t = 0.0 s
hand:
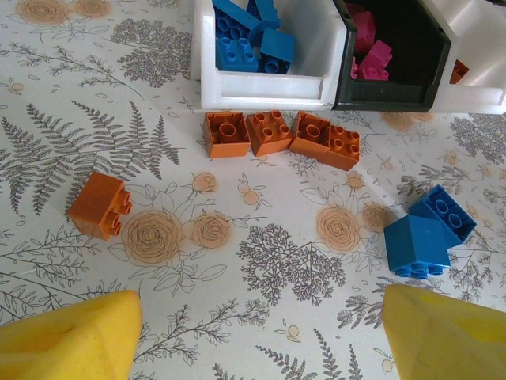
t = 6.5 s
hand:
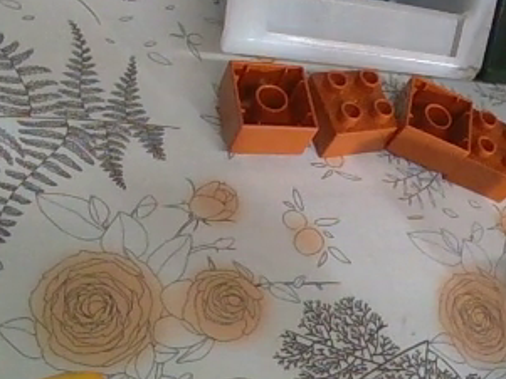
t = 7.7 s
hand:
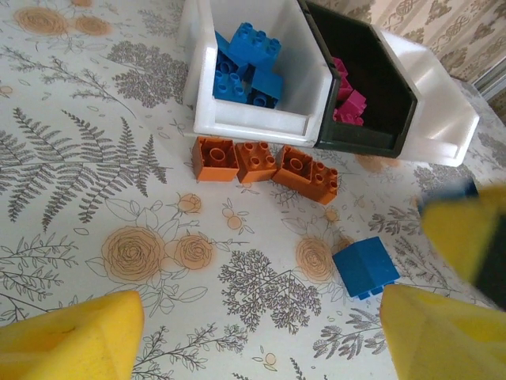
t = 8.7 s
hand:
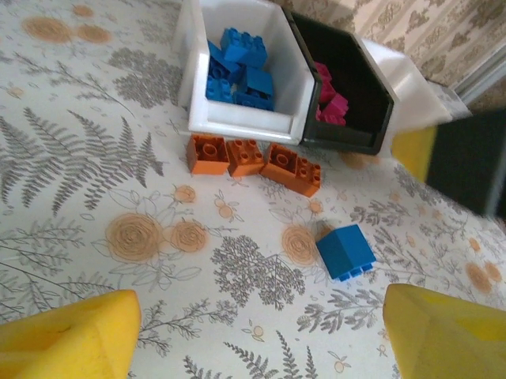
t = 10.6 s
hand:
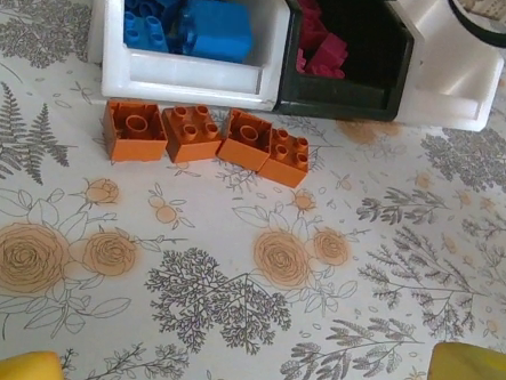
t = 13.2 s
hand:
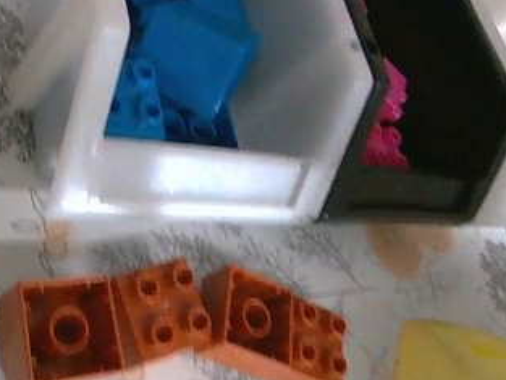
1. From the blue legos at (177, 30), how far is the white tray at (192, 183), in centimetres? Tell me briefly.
Looks like 6.0 cm.
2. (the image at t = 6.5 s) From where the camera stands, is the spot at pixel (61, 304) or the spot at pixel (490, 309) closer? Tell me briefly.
The spot at pixel (61, 304) is closer.
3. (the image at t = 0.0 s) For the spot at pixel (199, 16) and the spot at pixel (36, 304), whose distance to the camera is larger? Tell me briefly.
I think the spot at pixel (199, 16).
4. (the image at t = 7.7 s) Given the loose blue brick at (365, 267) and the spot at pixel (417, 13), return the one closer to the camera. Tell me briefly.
That's the loose blue brick at (365, 267).
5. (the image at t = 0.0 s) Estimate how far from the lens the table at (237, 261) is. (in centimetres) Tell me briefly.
About 22.2 cm from the camera.
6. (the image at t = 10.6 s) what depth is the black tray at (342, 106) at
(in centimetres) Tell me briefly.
35.3 cm from the camera.
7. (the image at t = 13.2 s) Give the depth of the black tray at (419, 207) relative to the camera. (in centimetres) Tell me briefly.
Depth: 32.0 cm.
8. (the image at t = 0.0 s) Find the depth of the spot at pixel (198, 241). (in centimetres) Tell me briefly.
Depth: 22.0 cm.
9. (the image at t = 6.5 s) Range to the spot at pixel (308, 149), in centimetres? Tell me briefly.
27.6 cm or so.
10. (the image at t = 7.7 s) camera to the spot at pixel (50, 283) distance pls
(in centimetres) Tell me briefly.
Its depth is about 17.8 cm.
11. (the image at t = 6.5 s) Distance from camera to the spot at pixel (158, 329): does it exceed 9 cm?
Yep.
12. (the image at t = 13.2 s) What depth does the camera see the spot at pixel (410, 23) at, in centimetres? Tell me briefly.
Roughly 36.3 cm from the viewpoint.
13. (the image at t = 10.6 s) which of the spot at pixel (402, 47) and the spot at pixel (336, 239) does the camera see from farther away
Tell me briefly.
It would be the spot at pixel (402, 47).
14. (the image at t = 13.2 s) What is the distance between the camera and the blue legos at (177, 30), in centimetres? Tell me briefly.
23.5 cm.
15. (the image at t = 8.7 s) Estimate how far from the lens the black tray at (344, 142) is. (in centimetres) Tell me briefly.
It's 36.0 cm away.
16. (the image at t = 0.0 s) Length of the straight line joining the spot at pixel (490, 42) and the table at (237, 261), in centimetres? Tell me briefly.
About 39.8 cm, straight-line.
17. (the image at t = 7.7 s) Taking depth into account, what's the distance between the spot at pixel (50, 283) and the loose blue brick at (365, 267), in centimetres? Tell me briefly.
About 22.1 cm, straight-line.
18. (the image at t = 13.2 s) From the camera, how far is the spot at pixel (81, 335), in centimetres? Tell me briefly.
It's roughly 19.5 cm from the lens.
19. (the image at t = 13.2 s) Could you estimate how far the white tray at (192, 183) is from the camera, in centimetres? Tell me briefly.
I'd say 22.3 cm.
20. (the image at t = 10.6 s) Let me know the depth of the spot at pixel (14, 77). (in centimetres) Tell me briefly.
It's 27.5 cm away.
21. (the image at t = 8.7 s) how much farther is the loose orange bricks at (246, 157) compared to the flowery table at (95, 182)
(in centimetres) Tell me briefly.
Approximately 5.3 cm.
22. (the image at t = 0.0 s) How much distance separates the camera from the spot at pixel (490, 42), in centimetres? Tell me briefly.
About 36.5 cm.
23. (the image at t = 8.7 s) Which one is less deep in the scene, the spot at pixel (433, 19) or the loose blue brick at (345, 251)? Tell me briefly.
It looks like the loose blue brick at (345, 251) is nearer.
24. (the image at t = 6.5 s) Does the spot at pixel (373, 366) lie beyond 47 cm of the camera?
Nope.
